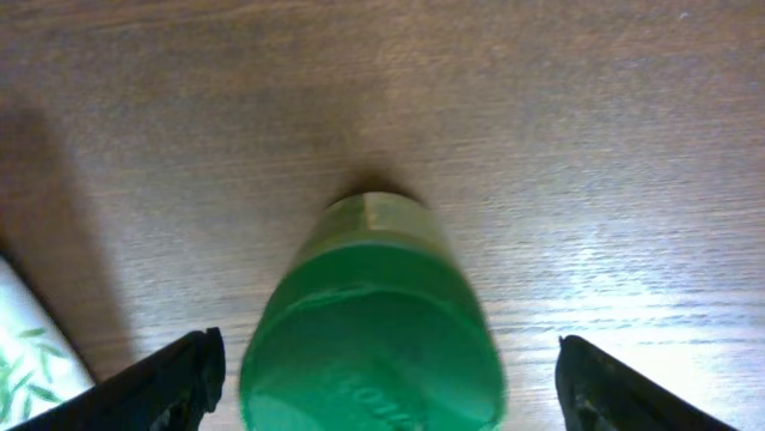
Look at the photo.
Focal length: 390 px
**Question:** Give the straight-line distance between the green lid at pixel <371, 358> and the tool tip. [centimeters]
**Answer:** Looks like 0.9 centimeters.

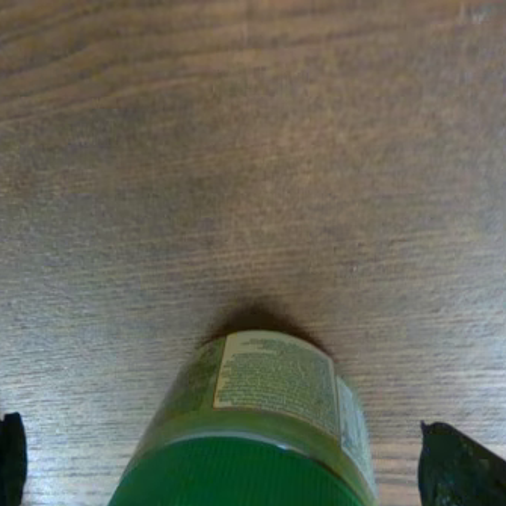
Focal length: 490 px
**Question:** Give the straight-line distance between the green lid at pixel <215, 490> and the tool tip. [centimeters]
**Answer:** Looks like 0.8 centimeters.

